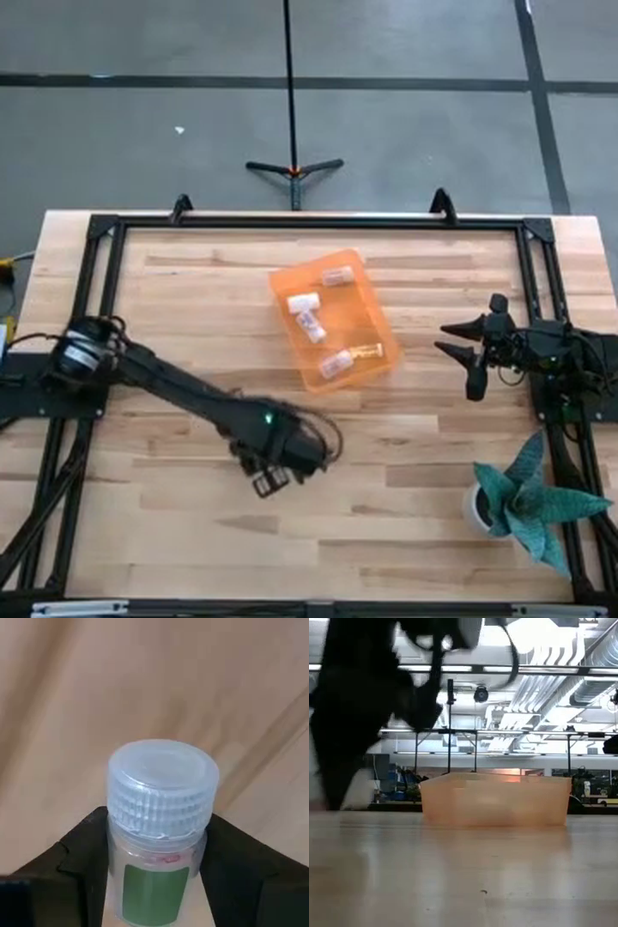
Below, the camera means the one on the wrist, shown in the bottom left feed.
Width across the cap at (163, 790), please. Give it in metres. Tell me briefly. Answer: The cap at (163, 790) is roughly 0.031 metres across.
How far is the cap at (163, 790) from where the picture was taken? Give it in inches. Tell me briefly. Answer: In this image, the depth of the cap at (163, 790) is roughly 2.9 inches.
